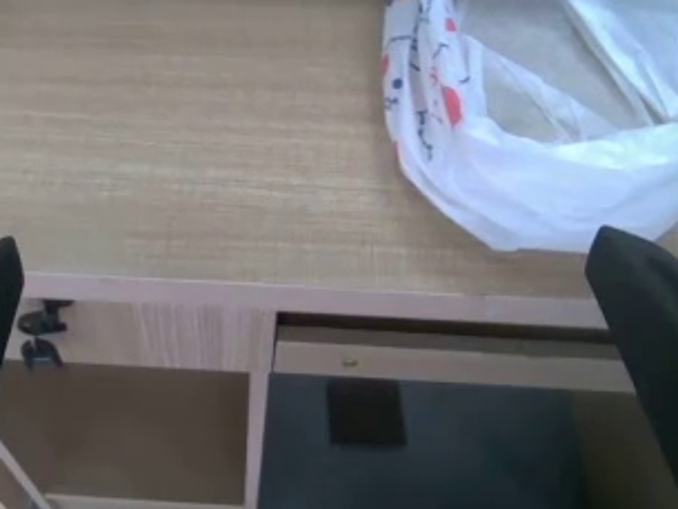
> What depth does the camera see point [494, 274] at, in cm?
~43.4 centimetres
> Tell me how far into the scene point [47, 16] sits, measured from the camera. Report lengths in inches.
~20.2 inches
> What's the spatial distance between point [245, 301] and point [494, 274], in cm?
~14.3 centimetres
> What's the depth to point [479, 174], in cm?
~39.9 centimetres
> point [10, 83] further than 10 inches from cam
Yes
